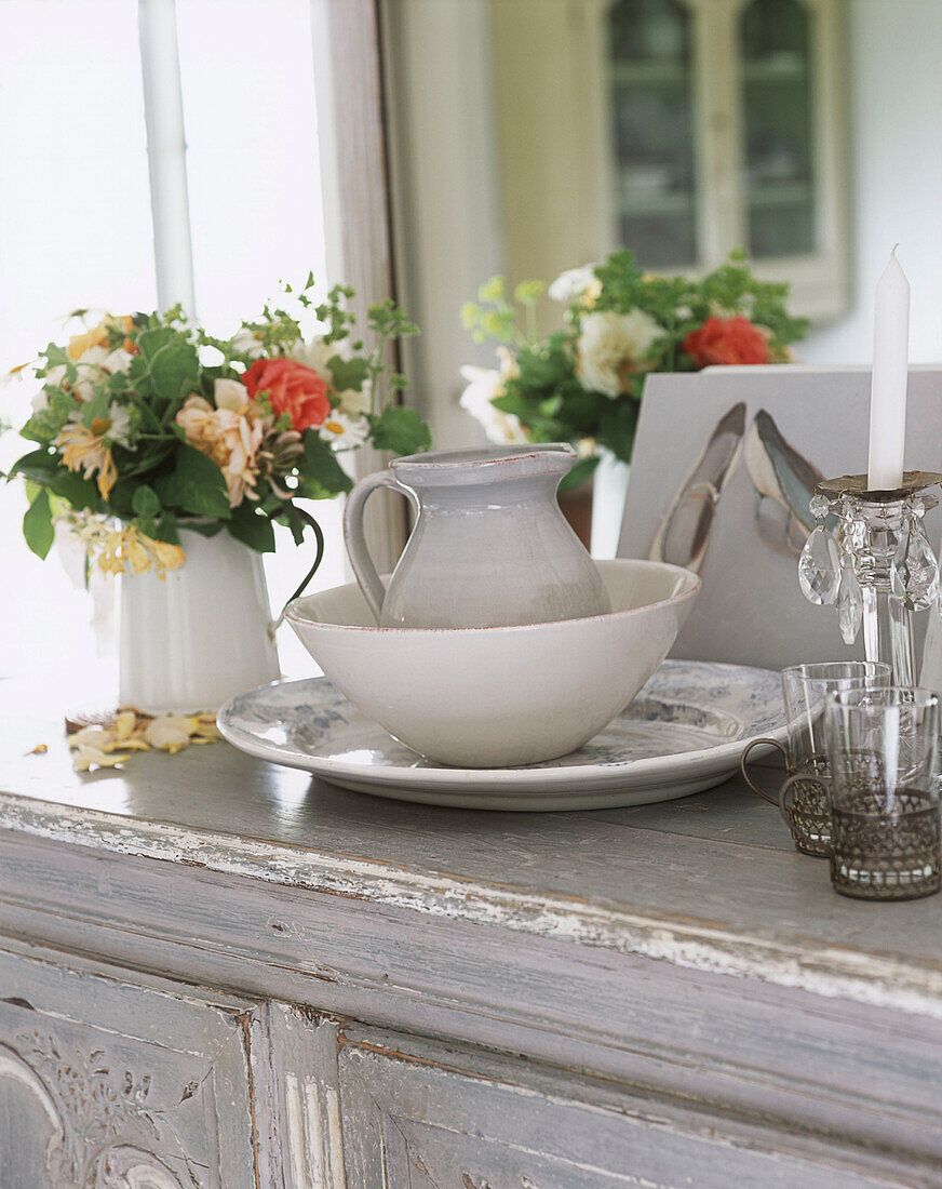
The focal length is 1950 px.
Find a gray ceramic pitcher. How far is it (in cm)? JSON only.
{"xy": [479, 543], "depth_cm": 119.2}
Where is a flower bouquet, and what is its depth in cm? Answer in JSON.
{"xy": [203, 426], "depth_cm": 142.0}
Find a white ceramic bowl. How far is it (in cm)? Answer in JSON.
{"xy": [501, 667], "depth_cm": 113.2}
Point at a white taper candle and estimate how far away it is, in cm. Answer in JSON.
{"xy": [889, 378], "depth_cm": 110.7}
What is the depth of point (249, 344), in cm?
147.9
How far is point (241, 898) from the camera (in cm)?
117.1
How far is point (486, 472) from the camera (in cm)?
118.1
